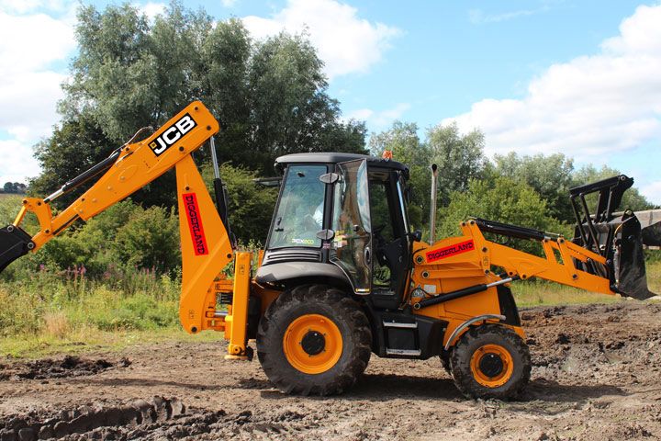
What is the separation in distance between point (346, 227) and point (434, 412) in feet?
6.68

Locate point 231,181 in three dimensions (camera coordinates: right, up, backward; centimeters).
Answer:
(-348, 138, -2350)

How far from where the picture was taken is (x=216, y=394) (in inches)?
275

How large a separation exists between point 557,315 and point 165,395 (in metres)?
11.6

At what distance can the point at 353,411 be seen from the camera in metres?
6.37

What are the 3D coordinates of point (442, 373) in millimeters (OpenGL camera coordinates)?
(1436, -1952, -8500)

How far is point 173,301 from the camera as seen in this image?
13781 mm

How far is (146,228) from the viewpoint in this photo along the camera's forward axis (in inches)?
690

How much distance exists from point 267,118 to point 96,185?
91.0 feet

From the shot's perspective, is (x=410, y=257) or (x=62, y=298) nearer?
(x=410, y=257)

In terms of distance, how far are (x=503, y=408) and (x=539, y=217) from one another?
808 inches

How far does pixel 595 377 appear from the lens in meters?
8.55

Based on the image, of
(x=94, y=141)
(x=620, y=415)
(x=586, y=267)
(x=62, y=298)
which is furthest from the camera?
(x=94, y=141)

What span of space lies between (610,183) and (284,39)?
30254 millimetres

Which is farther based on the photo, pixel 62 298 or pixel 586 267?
pixel 62 298

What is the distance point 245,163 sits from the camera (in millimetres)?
33250

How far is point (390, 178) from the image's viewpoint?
7.32m

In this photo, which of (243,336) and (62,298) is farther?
(62,298)

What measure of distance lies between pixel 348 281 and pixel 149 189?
844 inches

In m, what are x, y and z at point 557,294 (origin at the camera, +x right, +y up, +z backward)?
(7.33, -2.39, -21.48)

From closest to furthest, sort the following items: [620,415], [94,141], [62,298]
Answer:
1. [620,415]
2. [62,298]
3. [94,141]

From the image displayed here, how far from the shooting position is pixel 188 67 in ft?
110

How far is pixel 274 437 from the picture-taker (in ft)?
18.1
